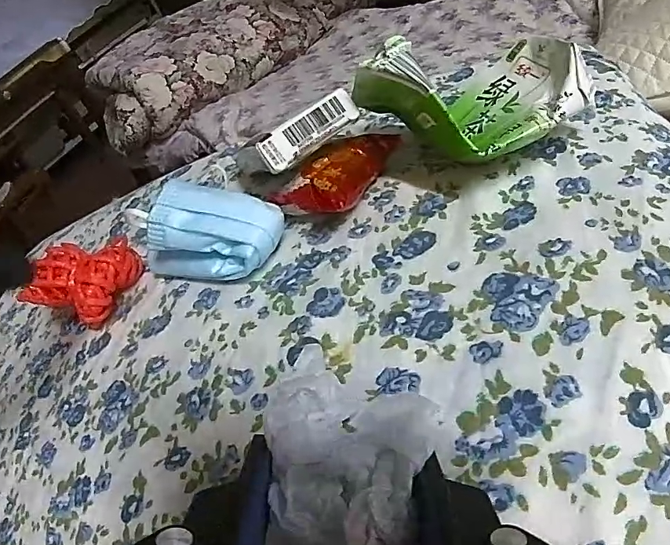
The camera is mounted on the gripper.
How far away from the viewer does point (617, 89) sit (cm)?
21.2 cm

I'm checking: point (493, 253) further than 12 cm from the camera? (Y/N)
Y

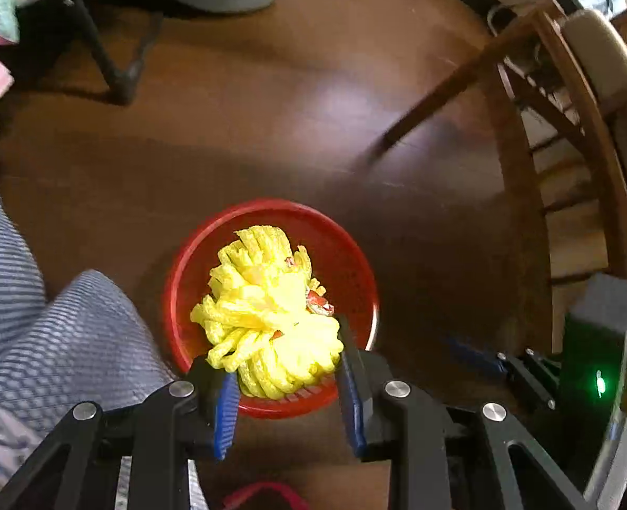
How far away from the viewer does point (450, 138) sit (cm)?
71.9 cm

I'm checking: point (505, 260) further than 40 cm from the camera? (Y/N)
Y

